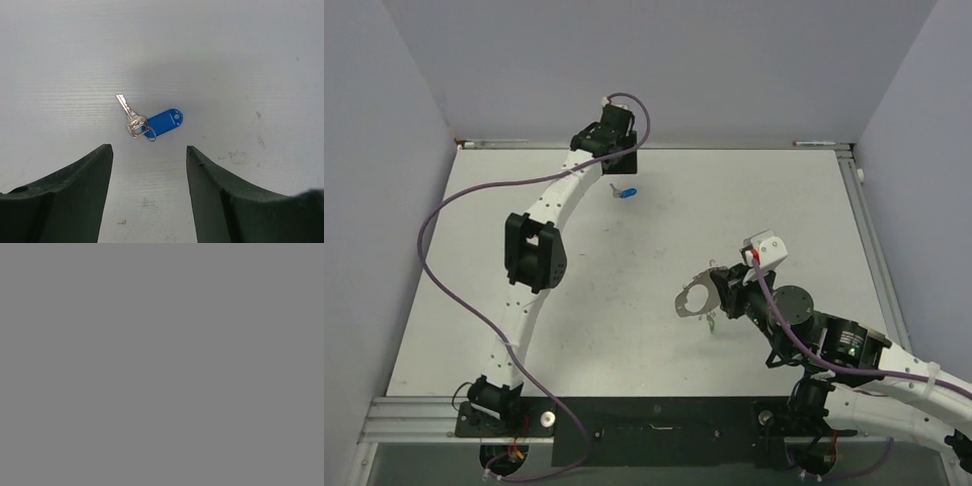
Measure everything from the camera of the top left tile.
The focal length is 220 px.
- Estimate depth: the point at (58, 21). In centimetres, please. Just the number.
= 23.2
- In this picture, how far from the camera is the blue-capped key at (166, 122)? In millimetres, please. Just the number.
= 249
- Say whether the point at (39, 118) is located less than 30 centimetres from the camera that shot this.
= yes
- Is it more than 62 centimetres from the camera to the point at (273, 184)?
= no
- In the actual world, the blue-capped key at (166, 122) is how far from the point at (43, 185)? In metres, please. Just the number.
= 0.181
